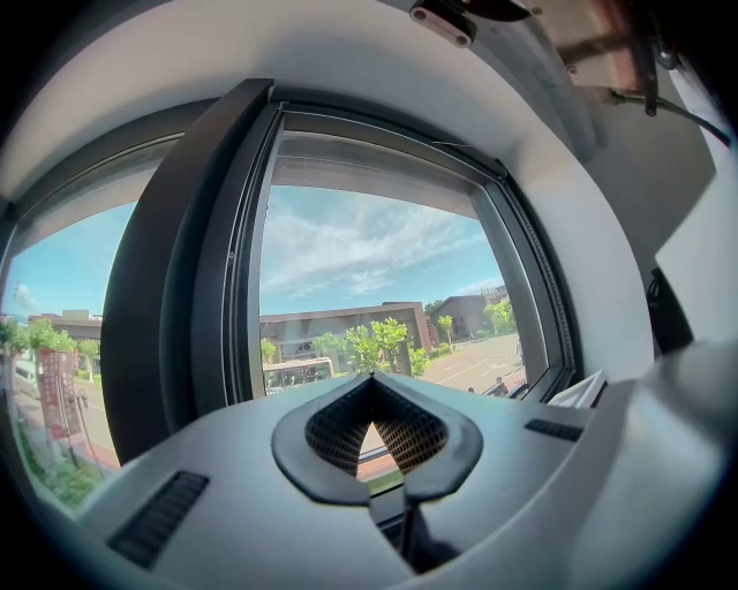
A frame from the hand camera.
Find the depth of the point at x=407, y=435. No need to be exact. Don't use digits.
seven centimetres
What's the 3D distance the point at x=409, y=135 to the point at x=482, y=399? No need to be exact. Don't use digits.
fifty-three centimetres
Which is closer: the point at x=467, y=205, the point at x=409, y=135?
the point at x=409, y=135
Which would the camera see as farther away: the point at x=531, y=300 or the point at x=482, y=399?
the point at x=531, y=300
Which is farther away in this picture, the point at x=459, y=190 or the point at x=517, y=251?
the point at x=459, y=190
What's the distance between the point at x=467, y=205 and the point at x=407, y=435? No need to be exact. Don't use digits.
eighty-one centimetres
